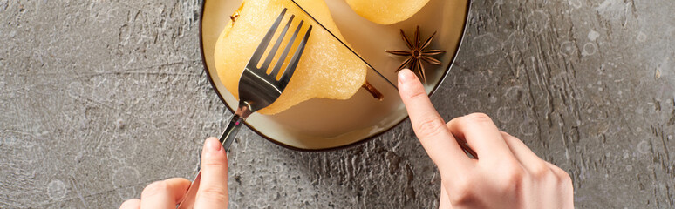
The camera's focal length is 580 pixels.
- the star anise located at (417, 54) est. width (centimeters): 3.5
